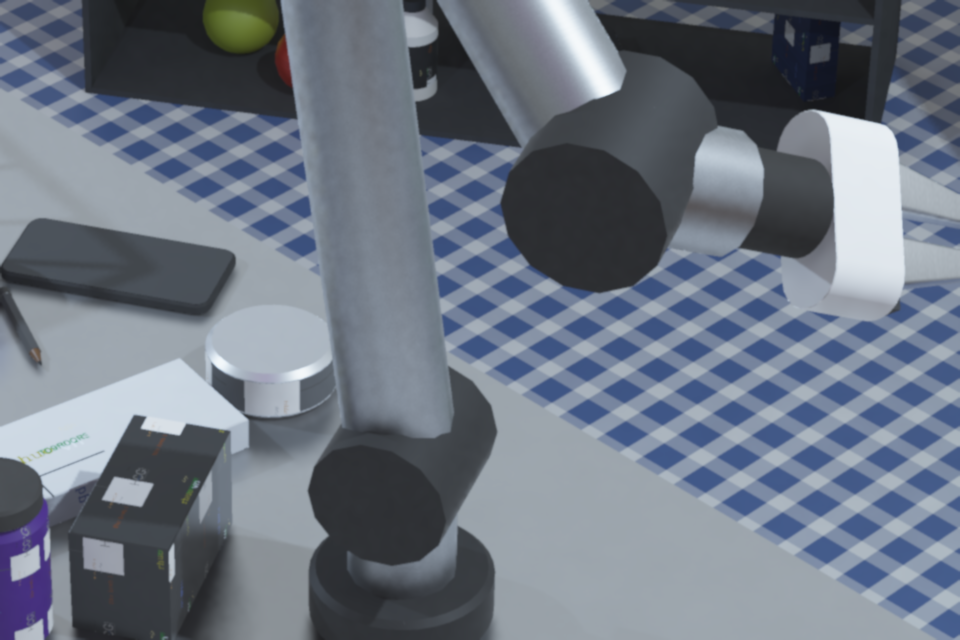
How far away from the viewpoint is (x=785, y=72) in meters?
4.429

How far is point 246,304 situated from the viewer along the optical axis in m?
2.701

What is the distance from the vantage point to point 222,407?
2.566 m

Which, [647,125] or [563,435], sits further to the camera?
[563,435]

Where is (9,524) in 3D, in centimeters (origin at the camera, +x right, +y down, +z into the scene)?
(-27.1, 11.8, 233.9)

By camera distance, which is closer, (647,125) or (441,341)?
(647,125)

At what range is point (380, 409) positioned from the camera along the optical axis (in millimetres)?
2317

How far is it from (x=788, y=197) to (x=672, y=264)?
2.113 metres

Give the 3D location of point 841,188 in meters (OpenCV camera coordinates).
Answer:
(0.184, -0.067, 2.059)

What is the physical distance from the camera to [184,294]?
2.694 meters

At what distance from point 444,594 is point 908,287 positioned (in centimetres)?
42.6

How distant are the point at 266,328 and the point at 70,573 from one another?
0.285 m

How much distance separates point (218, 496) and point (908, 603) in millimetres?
1366

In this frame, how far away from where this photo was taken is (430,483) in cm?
231.7

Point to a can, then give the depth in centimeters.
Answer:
(270, 361), 258.8 centimeters

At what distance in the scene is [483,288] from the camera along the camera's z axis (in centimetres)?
410.2

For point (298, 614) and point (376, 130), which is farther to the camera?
point (298, 614)

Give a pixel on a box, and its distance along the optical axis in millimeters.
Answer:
(150, 529), 2382 millimeters

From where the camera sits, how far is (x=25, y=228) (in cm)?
275.7
